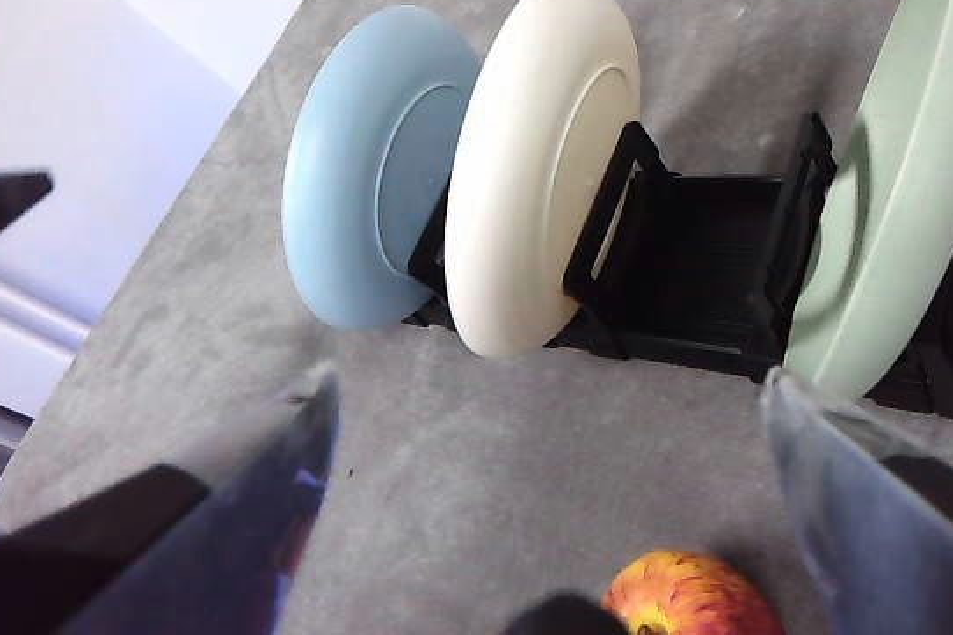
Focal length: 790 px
**Question:** Range to the apple @ column 691, row 613?
**Answer:** Around 28.9 centimeters.

**Question:** How far do the arm's fingertips sit from the rack @ column 700, row 261?
**Answer:** Around 32.1 centimeters.

**Question:** Left/right offset of the apple @ column 691, row 613 with respect to the end effector?
**Answer:** Right by 5.0 centimeters.

